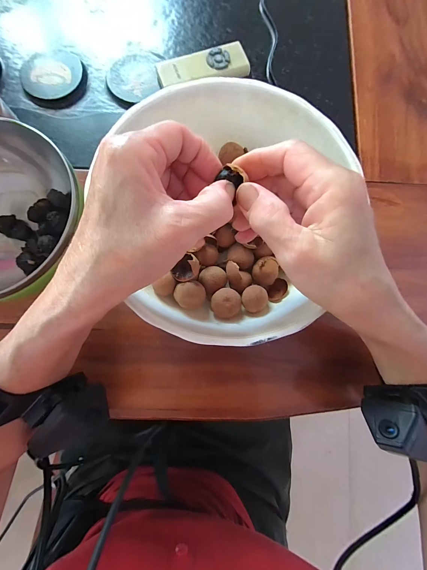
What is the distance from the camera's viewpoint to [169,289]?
22.6cm

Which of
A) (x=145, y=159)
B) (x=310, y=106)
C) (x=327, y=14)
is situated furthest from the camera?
(x=327, y=14)

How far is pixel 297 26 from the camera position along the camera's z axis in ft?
1.10

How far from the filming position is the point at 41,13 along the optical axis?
1.115 feet

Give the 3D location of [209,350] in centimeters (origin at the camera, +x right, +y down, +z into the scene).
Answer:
(-0.4, 6.5, 25.3)

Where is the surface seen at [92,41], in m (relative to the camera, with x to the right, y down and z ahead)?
(-0.158, -0.317, 0.328)

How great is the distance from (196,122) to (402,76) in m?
0.29

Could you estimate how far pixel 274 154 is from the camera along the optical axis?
0.15 meters

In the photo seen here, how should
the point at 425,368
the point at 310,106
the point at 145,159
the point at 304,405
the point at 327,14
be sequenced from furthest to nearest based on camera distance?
1. the point at 327,14
2. the point at 304,405
3. the point at 310,106
4. the point at 425,368
5. the point at 145,159

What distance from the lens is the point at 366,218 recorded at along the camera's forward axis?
0.423 ft

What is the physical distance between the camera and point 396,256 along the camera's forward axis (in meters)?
0.28

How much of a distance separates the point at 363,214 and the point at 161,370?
21.3 cm

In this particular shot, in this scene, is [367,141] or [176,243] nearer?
[176,243]

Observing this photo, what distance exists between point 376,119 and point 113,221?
353 mm

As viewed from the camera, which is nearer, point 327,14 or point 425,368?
point 425,368

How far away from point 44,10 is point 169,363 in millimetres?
493

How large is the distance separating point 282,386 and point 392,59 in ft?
1.44

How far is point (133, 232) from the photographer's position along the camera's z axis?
0.13m

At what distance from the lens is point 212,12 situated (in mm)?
346

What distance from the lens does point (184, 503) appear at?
34.5cm

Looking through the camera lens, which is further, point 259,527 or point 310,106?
point 259,527

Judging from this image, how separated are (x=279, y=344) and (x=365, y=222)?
158 mm

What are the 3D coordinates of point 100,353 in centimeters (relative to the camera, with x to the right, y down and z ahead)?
(-11.3, 6.8, 25.2)
